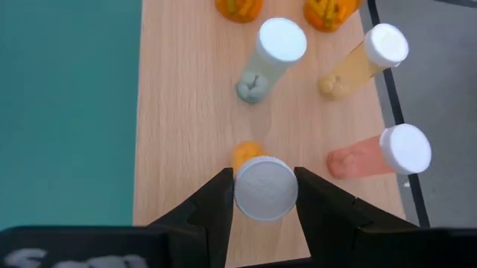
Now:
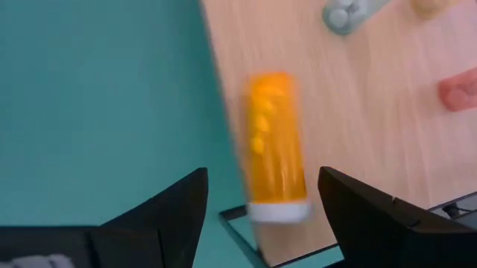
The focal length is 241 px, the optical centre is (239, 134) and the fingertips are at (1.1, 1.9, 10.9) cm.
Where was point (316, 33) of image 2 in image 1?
[227, 100]
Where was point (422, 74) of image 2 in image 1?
[315, 145]
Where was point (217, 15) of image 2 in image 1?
[148, 76]
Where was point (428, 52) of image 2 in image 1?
[325, 127]
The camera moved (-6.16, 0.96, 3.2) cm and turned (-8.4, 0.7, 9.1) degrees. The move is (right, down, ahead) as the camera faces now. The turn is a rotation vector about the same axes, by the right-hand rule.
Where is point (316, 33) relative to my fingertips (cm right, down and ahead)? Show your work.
In image 1: (227, 100)
Lens distortion: small
Corrected for the turn = (227, 100) rotated by (8.4, -0.7, -9.1) degrees = (215, 66)
Parallax in x = 215 - 316 = -101 px
Pixels from centre = 215 - 239 = -24 px
Depth = (focal length * move right - pixels from centre * move ahead) / parallax = (241 * (-6.16) - (-24) * 3.2) / (-101) = (-1484.56 - (-76.8)) / (-101) = -1407.76 / (-101) = 13.9 cm
Right of the camera = (x - centre x) * depth / focal length = (316 - 239) * 13.9 / 241 = 4.4 cm
Down from the camera = (y - centre y) * depth / focal length = (33 - 134) * 13.9 / 241 = -5.8 cm
Offset = (right, down, depth) - fingertips = (4.4, -5.8, 13.9) - (1.1, 1.9, 10.9) = (3.3, -7.7, 3.0) cm
Would closing now pinch that exact spot? no
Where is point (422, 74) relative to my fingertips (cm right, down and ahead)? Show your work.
In image 1: (315, 145)
Lens distortion: small
Corrected for the turn = (315, 145) rotated by (8.4, -0.7, -9.1) degrees = (310, 98)
Parallax in x = 310 - 422 = -112 px
Pixels from centre = 310 - 239 = 71 px
Depth = (focal length * move right - pixels from centre * move ahead) / parallax = (241 * (-6.16) - 71 * 3.2) / (-112) = (-1484.56 - 227.2) / (-112) = -1711.76 / (-112) = 15.3 cm
Right of the camera: about 11.8 cm
Down from the camera: about -3.9 cm
Offset = (right, down, depth) - fingertips = (11.8, -3.9, 15.3) - (1.1, 1.9, 10.9) = (10.7, -5.8, 4.4) cm
Would closing now pinch that exact spot? no
